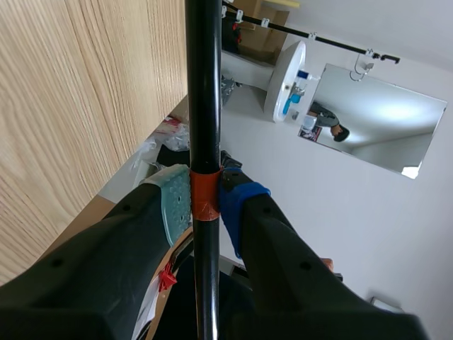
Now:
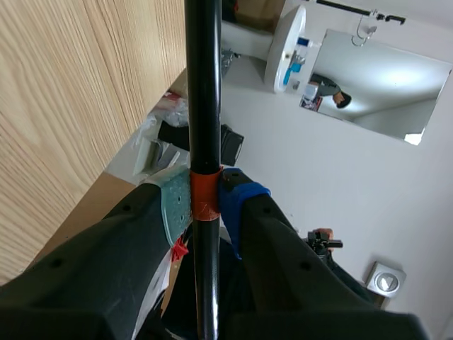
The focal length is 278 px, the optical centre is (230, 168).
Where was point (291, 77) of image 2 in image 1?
[290, 107]
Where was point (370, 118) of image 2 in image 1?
[368, 150]
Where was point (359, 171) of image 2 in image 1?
[357, 202]
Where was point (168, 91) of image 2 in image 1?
[169, 116]
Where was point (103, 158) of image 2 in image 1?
[91, 189]
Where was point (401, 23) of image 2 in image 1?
[396, 62]
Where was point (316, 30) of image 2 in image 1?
[316, 64]
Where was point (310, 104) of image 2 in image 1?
[309, 133]
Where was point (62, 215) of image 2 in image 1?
[43, 246]
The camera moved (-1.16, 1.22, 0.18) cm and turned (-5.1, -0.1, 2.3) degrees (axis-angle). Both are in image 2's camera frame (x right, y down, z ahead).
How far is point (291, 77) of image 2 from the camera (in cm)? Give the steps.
In image 1: (290, 107)
Lens distortion: small
Corrected for the turn = (290, 107) rotated by (5.1, 0.1, -2.3) degrees = (289, 78)
Disparity in x = 289 - 291 = -2 px, too small to triangulate
Estimated depth ≈ 212.4 cm
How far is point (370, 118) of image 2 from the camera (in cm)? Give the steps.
In image 1: (368, 150)
Lens distortion: small
Corrected for the turn = (368, 150) rotated by (5.1, 0.1, -2.3) degrees = (369, 119)
Disparity in x = 369 - 370 = -1 px, too small to triangulate
Estimated depth ≈ 205.6 cm
